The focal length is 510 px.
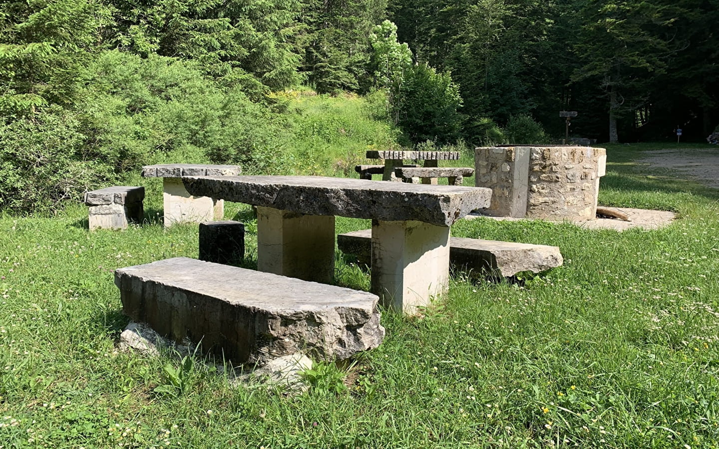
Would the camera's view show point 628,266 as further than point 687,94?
No

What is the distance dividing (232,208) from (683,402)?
688 centimetres

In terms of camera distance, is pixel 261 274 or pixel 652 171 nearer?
pixel 261 274

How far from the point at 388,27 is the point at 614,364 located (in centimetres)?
2563

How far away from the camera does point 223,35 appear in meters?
13.3

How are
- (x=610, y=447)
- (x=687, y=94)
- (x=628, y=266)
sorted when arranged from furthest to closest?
(x=687, y=94) → (x=628, y=266) → (x=610, y=447)

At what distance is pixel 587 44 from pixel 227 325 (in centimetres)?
2788

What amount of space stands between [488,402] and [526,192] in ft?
18.4

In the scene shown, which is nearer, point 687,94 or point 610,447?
point 610,447

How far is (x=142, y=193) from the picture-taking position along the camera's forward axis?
717 cm

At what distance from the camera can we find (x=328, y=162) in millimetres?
13156

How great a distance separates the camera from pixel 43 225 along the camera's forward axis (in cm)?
653

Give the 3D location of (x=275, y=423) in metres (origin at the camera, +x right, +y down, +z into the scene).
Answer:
(-0.36, 0.86, 2.19)

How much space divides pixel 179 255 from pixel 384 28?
23.5 m

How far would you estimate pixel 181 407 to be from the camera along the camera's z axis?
232cm

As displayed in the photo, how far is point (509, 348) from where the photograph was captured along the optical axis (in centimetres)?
284

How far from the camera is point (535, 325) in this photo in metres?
3.19

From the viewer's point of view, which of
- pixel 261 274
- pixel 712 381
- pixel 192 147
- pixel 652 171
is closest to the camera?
pixel 712 381

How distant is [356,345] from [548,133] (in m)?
28.4

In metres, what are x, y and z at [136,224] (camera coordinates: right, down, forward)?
(-3.02, 0.00, 6.86)

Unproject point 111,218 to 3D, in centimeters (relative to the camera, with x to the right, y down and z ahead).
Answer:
(-315, -7, 643)

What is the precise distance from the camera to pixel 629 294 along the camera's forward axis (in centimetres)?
379

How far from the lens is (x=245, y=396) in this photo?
235 cm
